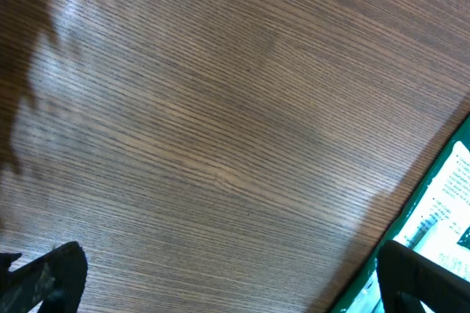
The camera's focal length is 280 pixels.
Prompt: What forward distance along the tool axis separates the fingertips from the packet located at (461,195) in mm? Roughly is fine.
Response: 98 mm

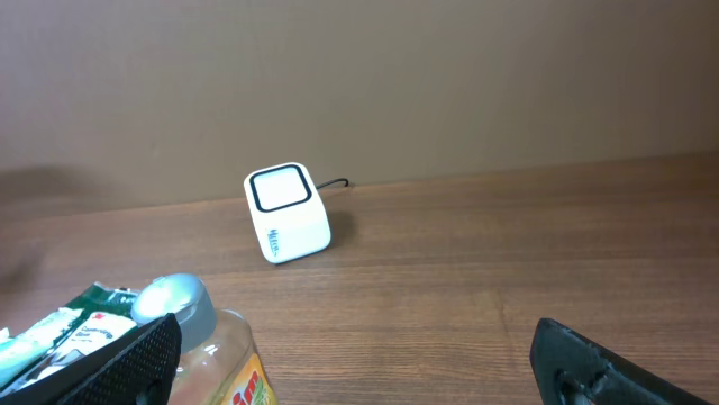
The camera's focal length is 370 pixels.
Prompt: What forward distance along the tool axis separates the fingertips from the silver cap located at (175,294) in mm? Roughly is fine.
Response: 56 mm

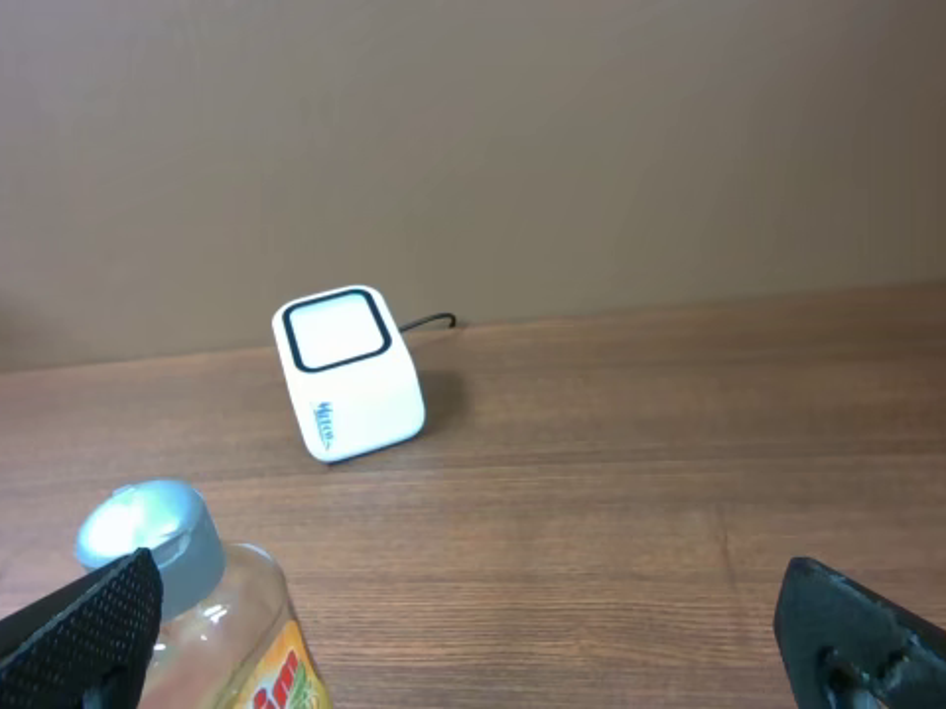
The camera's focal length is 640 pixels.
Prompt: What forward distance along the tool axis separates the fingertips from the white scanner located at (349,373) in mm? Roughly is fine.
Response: 333 mm

